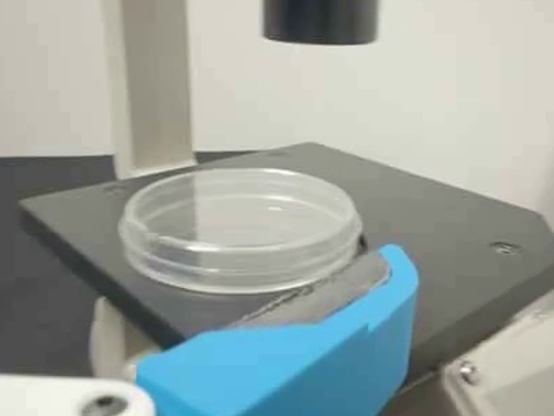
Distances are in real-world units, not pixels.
What distance separates the spot at pixel <553, 47> from the spot at pixel <40, 302>?
Answer: 424 millimetres.
I'd like to know the distance between the spot at pixel <542, 364> and the spot at pixel <115, 287>.
Answer: 136 millimetres.
From the camera, how far is the spot at pixel <553, 47>?
Answer: 445 millimetres.
